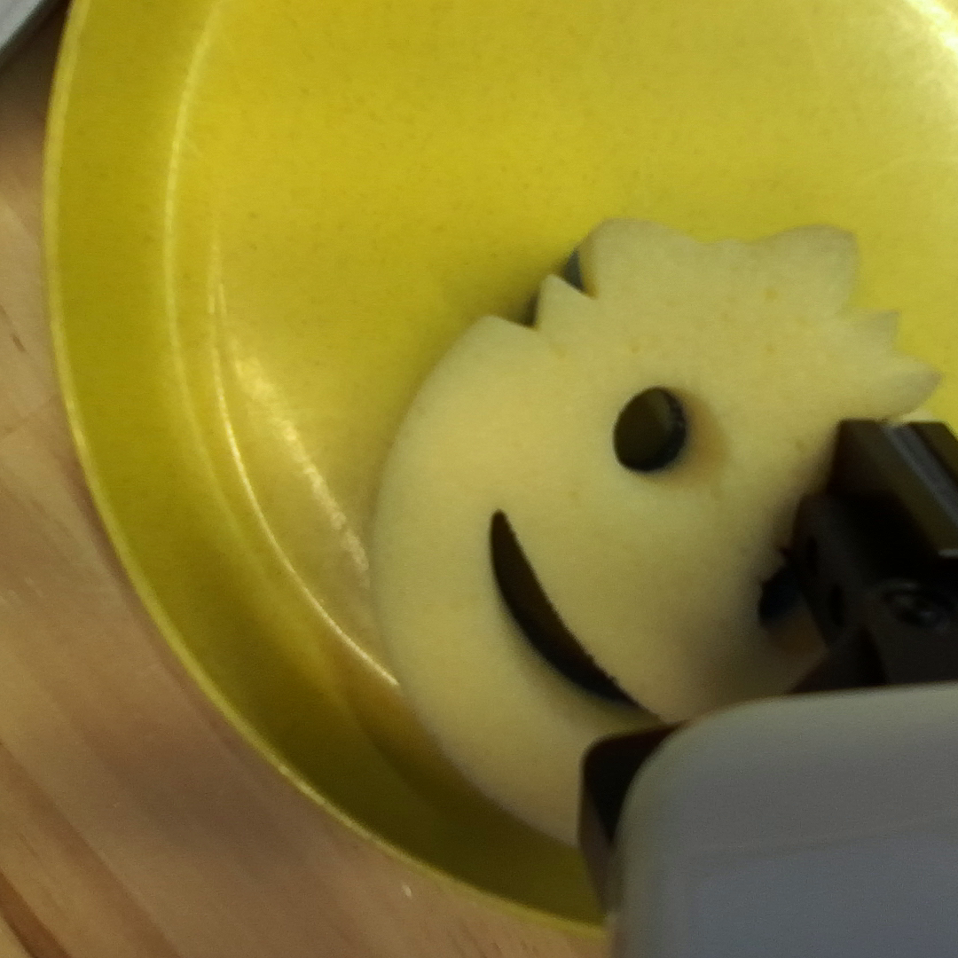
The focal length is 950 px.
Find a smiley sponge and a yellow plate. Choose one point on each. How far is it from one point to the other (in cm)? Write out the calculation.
Smiley sponge: pixel (601, 552), depth: about 15.4 cm
Yellow plate: pixel (406, 141), depth: about 17.6 cm
Difference in the image plane: about 8.3 cm
Depth difference = 17.6 - 15.4 = 2.2 cm
Total distance = sqrt(difference in the image plane^2 + depth difference^2) = sqrt(8.3^2 + 2.2^2) = 8.6 cm
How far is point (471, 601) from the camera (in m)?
0.15
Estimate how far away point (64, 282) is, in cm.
15.9
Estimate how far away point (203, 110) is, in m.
0.17
